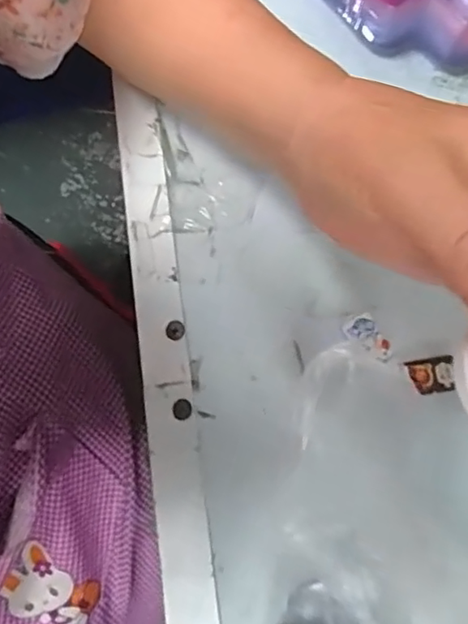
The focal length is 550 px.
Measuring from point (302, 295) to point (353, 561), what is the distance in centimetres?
12.1

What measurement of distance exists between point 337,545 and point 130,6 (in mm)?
261

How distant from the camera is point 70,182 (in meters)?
0.96

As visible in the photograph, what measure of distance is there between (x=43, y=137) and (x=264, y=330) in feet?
2.74

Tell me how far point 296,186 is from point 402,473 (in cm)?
14.8

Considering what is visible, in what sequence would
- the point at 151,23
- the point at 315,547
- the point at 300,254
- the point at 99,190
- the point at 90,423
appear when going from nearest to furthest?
the point at 151,23, the point at 315,547, the point at 300,254, the point at 90,423, the point at 99,190

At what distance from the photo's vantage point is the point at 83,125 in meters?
0.96

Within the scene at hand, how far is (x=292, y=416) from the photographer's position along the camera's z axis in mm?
285

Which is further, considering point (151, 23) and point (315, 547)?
point (315, 547)

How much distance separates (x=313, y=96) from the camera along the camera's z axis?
0.630 ft

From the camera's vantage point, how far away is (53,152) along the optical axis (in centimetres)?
96.2

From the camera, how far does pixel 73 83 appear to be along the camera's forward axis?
3.121ft

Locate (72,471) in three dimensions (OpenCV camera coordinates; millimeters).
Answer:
(-97, 90, 340)

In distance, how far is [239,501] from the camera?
0.28 meters

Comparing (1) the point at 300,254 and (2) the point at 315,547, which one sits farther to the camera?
(1) the point at 300,254

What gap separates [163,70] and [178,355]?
14.2 centimetres

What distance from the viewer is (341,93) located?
187mm

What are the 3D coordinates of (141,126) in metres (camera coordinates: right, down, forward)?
(-0.054, -0.109, 0.302)

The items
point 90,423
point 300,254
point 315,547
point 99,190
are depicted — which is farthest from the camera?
point 99,190

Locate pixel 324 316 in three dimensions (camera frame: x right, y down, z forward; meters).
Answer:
(0.046, -0.001, 0.293)

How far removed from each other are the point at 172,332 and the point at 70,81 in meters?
0.84

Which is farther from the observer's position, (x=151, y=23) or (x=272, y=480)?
(x=272, y=480)

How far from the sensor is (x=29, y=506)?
30.9cm
